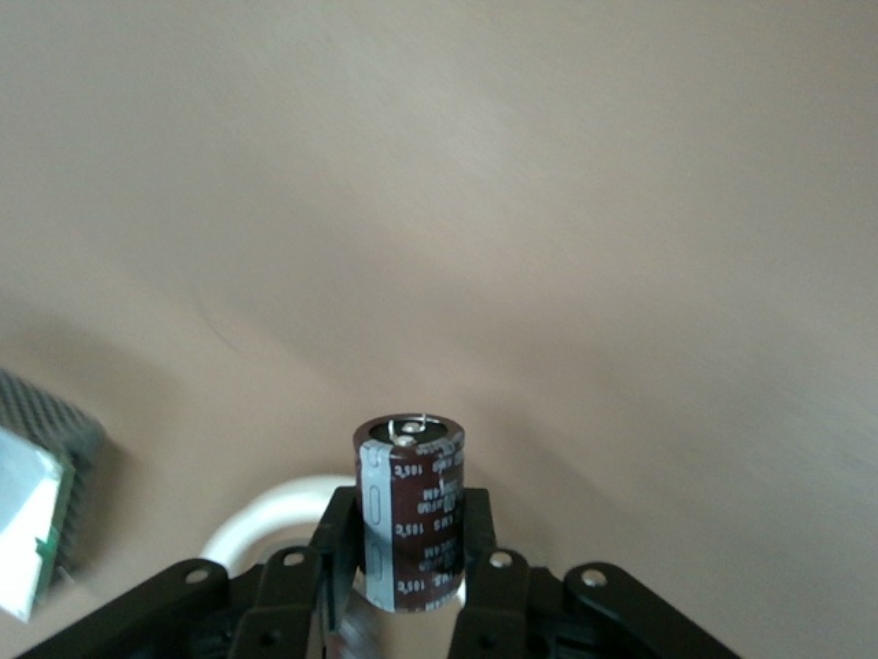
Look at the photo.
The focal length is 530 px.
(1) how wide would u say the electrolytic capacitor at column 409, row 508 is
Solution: 2.7 centimeters.
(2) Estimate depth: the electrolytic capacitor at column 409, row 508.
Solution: 13.3 centimeters.
